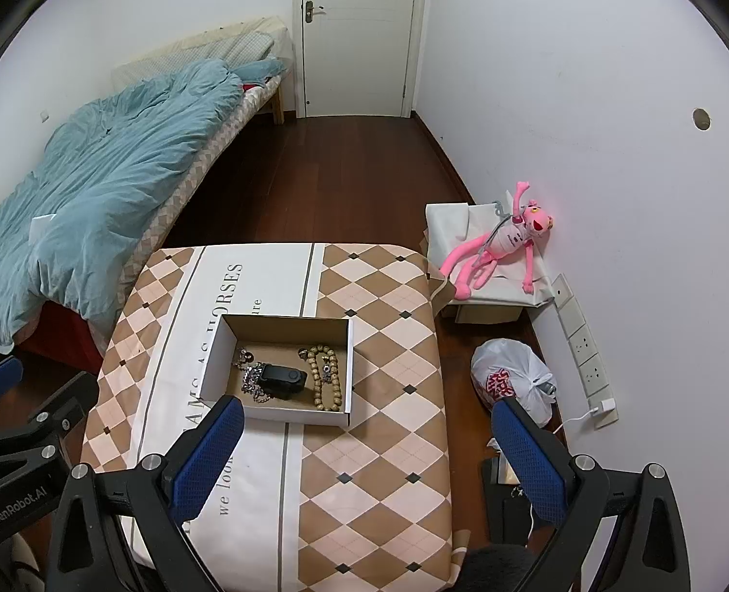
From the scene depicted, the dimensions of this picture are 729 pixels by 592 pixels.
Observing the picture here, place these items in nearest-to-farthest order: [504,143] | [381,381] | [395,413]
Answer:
[395,413]
[381,381]
[504,143]

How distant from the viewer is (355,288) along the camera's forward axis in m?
0.483

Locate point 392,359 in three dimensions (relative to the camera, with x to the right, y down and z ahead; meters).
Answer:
(0.039, 0.089, 0.409)

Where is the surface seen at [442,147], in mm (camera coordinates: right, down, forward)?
(472, -916, 1635)

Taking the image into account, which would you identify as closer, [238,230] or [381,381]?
[381,381]

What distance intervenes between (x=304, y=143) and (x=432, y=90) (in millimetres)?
939

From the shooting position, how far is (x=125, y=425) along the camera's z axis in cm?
31.0

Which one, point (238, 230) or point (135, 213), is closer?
point (135, 213)

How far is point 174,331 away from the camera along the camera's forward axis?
1.368 ft

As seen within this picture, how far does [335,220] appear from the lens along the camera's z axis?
1.291 m

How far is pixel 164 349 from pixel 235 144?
1927mm

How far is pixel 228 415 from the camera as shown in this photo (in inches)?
3.69

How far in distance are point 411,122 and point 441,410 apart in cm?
238.5

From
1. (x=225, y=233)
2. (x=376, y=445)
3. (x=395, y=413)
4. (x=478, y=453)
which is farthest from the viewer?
(x=225, y=233)

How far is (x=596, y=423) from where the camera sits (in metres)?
0.535

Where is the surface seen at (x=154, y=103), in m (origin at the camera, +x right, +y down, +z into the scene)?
(-1.210, -1.139, 1.134)

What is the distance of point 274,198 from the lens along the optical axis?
1.383 meters

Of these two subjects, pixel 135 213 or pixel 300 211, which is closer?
pixel 135 213

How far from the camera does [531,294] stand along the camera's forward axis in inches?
31.99

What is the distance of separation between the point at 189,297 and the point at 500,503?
0.880 meters

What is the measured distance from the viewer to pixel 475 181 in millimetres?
1250

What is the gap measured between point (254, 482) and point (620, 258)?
809 millimetres

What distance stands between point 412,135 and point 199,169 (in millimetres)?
1640
